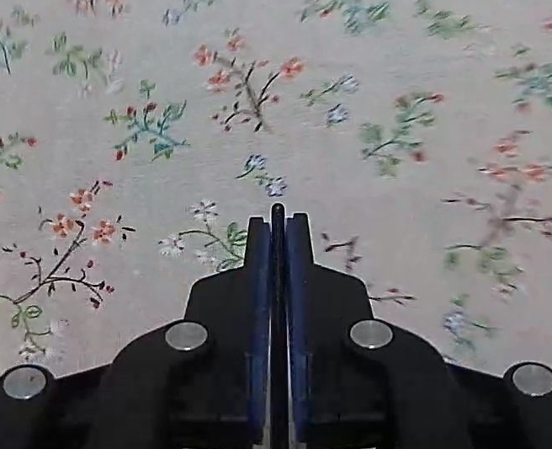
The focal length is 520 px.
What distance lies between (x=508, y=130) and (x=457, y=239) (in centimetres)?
6.6

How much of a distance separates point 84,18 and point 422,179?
198mm

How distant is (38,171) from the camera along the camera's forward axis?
0.750 ft

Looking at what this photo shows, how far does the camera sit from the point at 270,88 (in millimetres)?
244

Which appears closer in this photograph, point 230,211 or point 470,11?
point 230,211

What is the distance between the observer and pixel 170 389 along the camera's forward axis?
76 millimetres

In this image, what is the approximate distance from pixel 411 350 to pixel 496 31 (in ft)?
0.779

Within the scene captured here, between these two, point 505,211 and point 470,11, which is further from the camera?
point 470,11

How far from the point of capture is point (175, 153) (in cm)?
23.3

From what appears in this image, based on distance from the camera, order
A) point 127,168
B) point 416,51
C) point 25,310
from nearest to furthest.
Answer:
point 25,310 → point 127,168 → point 416,51

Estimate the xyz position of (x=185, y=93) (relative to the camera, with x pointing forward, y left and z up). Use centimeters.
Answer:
(24.3, 4.4, 6.2)

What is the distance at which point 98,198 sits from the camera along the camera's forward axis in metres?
0.226

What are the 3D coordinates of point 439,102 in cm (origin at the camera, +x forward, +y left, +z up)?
(24.2, -8.1, 5.8)

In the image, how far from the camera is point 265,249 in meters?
0.114

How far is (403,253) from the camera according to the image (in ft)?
0.712

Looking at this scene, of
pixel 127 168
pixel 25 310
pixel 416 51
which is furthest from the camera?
pixel 416 51

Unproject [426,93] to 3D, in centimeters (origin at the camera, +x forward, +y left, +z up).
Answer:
(24.3, -7.5, 6.3)

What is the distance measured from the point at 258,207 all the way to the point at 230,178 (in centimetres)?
1.9

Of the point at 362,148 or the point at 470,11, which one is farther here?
the point at 470,11

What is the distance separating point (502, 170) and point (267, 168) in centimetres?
11.1

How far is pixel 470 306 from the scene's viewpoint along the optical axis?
20.8 centimetres

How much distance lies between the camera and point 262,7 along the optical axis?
0.260 m

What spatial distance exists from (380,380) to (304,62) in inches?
7.90
